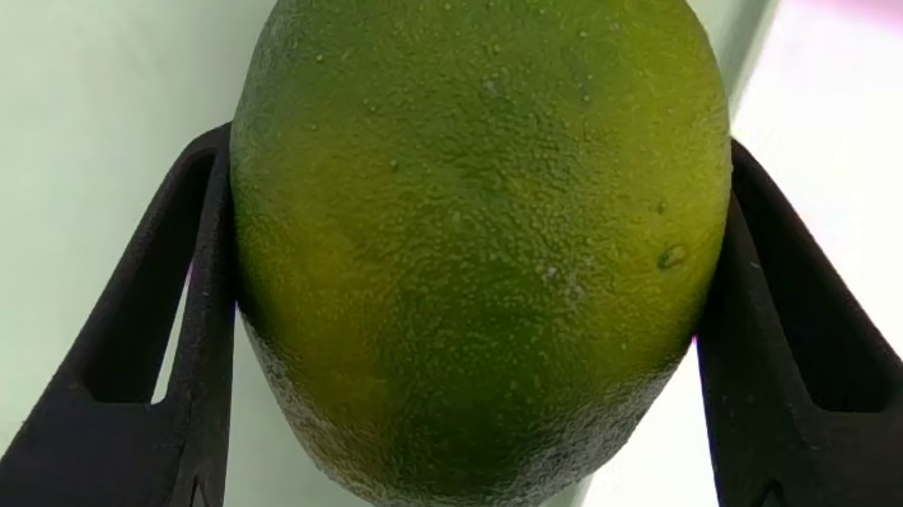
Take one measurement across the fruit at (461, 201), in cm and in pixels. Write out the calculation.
True span ~ 6.2 cm
Endpoints: (248, 75), (689, 336)
Span in the image = sqrt((689 - 248)**2 + (336 - 75)**2) = 512 px
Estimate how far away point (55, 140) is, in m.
0.255
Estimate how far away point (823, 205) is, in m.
0.230
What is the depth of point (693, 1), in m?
0.232
